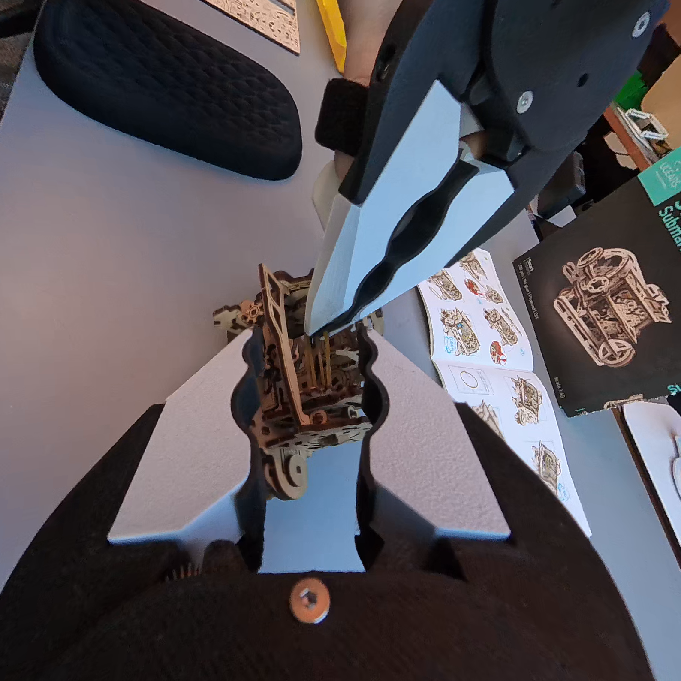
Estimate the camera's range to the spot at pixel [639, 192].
Roughly 350 mm.
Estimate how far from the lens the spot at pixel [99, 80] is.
215 mm from the camera.
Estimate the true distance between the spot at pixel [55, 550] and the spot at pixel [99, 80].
About 275 mm, straight-line.
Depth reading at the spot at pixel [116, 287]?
184 mm or so.
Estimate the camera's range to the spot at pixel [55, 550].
Maybe 54 mm.
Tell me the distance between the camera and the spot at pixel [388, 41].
106 mm, roughly.
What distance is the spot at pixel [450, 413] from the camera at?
That's 91 mm.
